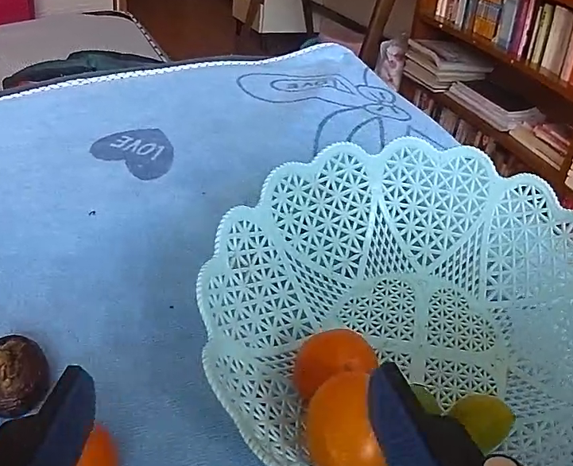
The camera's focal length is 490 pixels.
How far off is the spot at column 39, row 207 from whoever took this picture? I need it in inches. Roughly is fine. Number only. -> 12
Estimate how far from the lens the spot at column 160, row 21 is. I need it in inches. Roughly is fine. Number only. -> 126
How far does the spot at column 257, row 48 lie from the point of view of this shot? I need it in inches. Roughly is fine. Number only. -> 111
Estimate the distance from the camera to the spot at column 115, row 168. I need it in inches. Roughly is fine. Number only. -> 13
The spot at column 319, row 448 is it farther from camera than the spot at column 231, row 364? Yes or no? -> No
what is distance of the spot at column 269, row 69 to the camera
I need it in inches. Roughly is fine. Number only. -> 20
